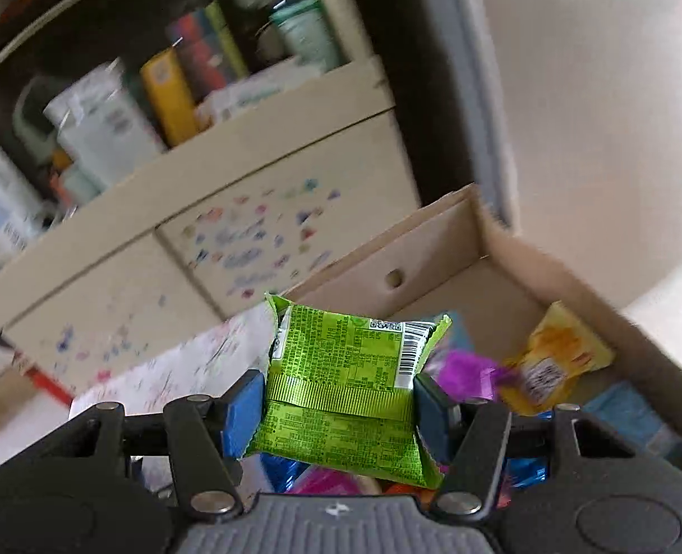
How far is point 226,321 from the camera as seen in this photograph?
1.586ft

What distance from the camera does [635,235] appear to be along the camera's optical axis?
1.518 feet

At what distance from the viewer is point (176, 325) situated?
0.466 metres

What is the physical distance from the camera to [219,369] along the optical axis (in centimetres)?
42.8

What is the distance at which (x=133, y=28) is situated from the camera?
0.341m

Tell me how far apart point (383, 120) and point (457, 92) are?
91mm

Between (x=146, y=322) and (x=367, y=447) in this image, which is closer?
(x=367, y=447)

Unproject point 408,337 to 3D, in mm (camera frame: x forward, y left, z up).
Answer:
(139, -23, -20)

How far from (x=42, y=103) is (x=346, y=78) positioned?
0.349 metres

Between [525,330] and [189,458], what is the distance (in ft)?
0.991

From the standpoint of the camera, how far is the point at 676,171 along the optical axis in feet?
1.368

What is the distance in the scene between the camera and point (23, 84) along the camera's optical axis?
1.103 ft

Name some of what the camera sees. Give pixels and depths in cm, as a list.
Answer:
- white wall (630,125): 35.3 cm
- green snack packet (344,378): 13.6 cm

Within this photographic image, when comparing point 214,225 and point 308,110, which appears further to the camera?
point 214,225

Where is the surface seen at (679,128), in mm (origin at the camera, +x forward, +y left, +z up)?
(376, -432, 191)

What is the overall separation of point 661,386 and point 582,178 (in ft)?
0.837

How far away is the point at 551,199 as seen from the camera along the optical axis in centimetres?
38.6

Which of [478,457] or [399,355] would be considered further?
[399,355]
